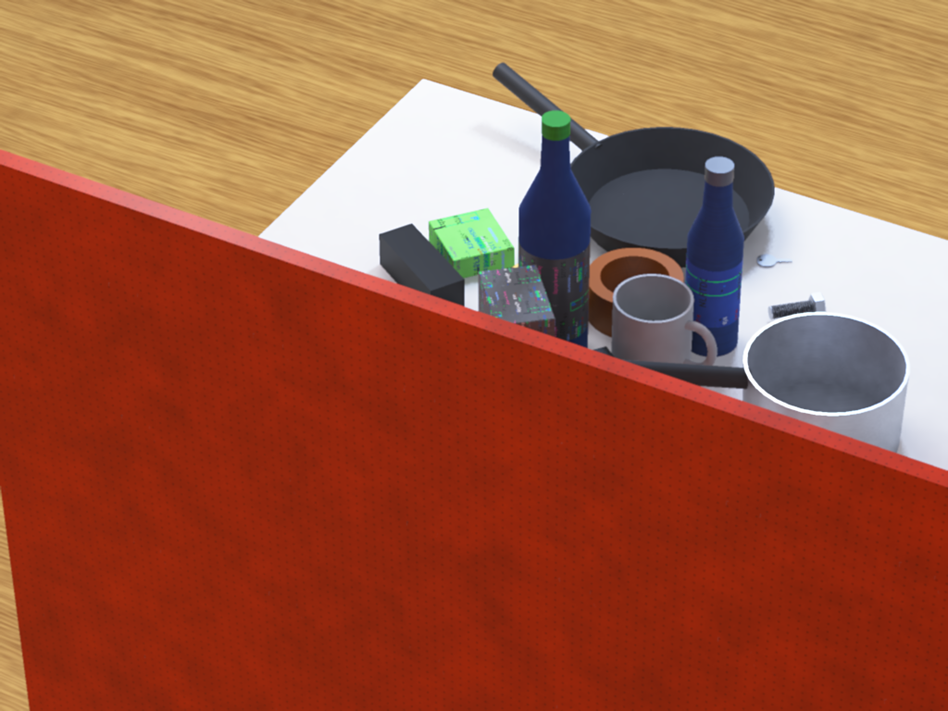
Q: More than 15 ft between the camera and the mug at pixel column 656, row 321? (Y/N)
A: N.
Q: Looking at this photo, what's the depth of the pot at pixel column 817, row 375 (feet)?
A: Roughly 11 ft.
Q: The bolt at pixel column 799, row 307 is how far from the camera (feet)?
A: Roughly 11 ft.
Q: What depth would a depth sensor at the camera report for the bottle at pixel column 716, row 261 (feet)?
A: Roughly 11 ft.
Q: How much greater is the camera distance to pixel column 736, row 95 than to pixel column 463, row 111 (feet)?
A: Roughly 5 ft.
Q: Pixel column 57, row 395 is how far from the camera (feet)?
A: Roughly 10 ft.
Q: does pixel column 398, row 237 sit further than 6 ft away from the lens
(Y/N)
A: Y.
Q: Measure how far pixel column 736, row 95 and the mug at pixel column 656, row 321 are from each other. (Unit: feet)
A: Roughly 6 ft.
